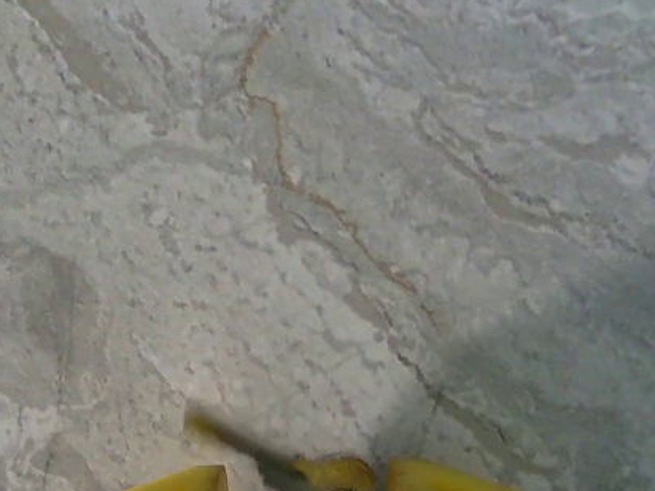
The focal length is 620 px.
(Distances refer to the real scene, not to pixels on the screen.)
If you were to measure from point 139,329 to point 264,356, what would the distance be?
0.022 m

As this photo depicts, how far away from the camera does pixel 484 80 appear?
3.72 inches

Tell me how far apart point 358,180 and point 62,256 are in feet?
0.173

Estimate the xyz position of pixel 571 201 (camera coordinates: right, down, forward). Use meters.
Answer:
(0.036, -0.007, 0.093)

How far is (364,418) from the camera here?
9.9 cm

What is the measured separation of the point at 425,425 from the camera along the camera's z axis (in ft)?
0.319

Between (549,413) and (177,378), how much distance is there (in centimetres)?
5.9

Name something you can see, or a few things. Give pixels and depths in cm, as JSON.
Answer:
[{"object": "silvery key", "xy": [296, 483], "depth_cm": 10.1}]

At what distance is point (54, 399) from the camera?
0.107 m

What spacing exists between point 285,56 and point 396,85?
18mm

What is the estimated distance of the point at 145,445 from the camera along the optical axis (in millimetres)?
104

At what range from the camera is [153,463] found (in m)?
0.104

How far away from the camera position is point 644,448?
0.092m

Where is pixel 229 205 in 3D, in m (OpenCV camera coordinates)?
(-0.016, -0.006, 0.101)

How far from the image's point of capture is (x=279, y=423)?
10.1cm
